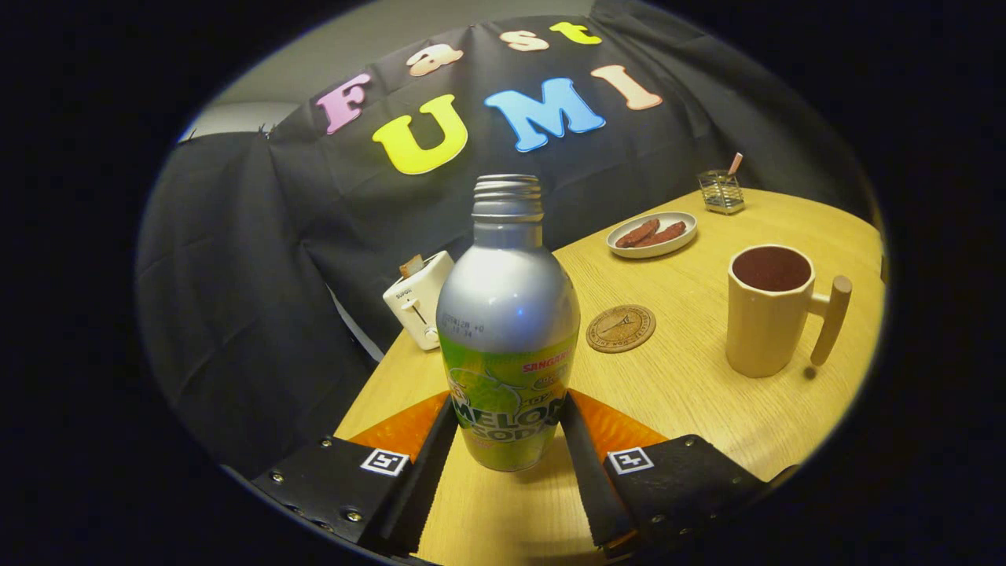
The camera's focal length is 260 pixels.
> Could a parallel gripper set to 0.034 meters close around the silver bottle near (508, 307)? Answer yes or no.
No
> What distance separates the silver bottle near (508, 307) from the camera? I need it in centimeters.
Maybe 8.5 centimeters.
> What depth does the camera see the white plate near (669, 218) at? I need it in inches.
It's 19.2 inches away.
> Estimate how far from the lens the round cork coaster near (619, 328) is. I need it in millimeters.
Maybe 314 millimeters.
